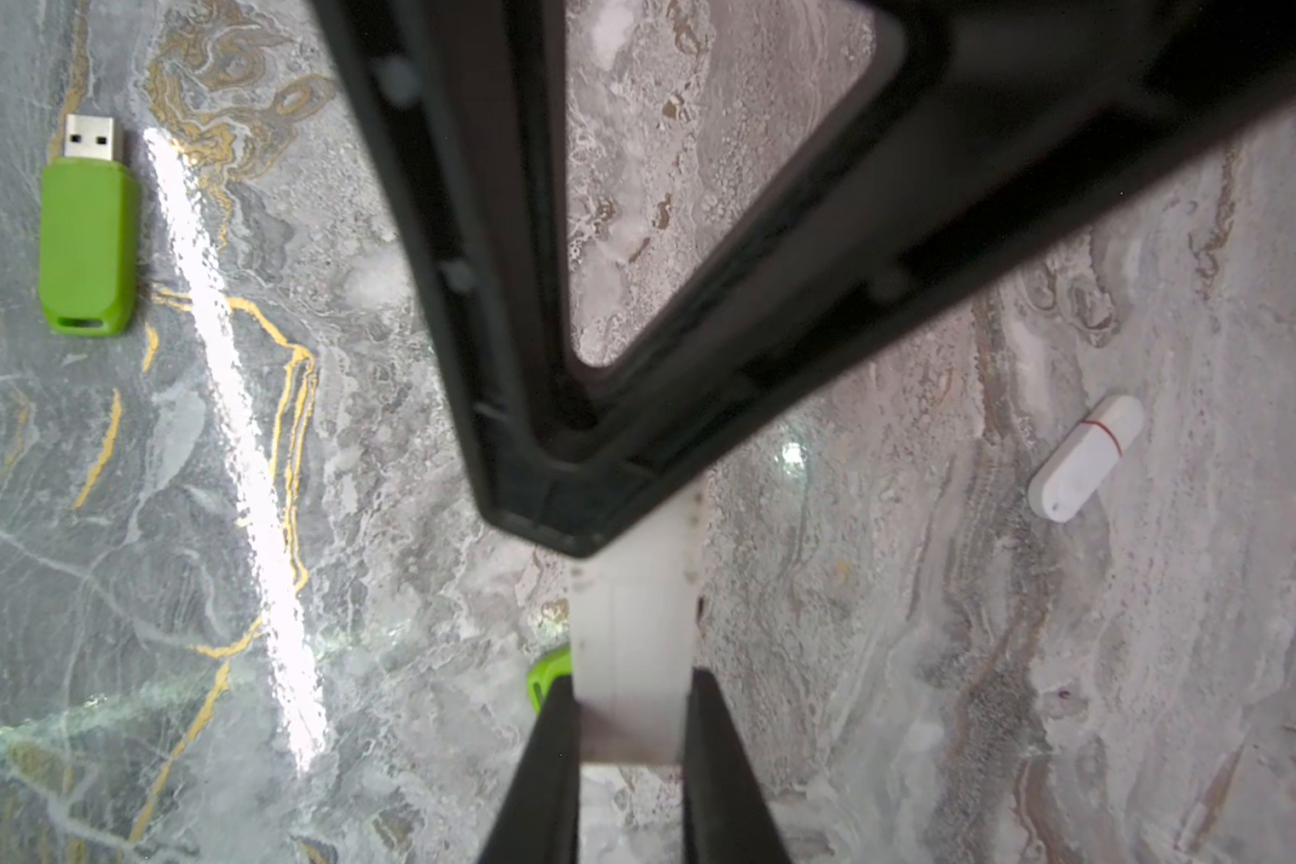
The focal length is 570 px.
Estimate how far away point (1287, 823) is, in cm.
24.3
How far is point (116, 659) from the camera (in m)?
0.159
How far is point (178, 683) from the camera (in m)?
0.162
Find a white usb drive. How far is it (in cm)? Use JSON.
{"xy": [1080, 468], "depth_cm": 21.6}
